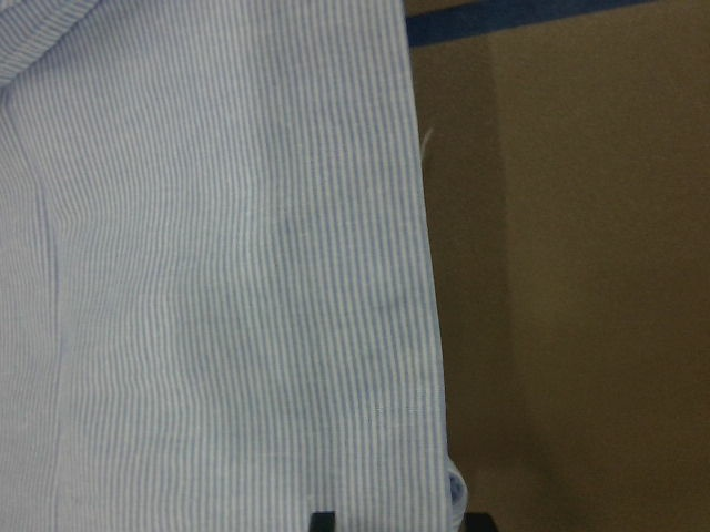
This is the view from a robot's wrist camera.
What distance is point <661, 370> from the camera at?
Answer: 0.151m
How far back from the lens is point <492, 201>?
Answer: 0.161m
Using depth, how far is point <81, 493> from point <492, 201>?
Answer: 0.188m
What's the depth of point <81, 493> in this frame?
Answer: 0.197m
